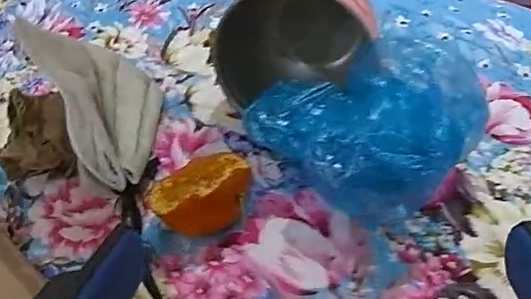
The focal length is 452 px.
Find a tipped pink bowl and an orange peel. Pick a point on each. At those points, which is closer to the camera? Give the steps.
Tipped pink bowl: pixel (299, 39), depth ≈ 19.7 cm
Orange peel: pixel (200, 193), depth ≈ 16.0 cm
Compare the depths: 16.0 < 19.7
Answer: orange peel
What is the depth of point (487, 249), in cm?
16.3
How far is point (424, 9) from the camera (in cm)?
31.5
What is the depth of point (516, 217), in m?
0.173
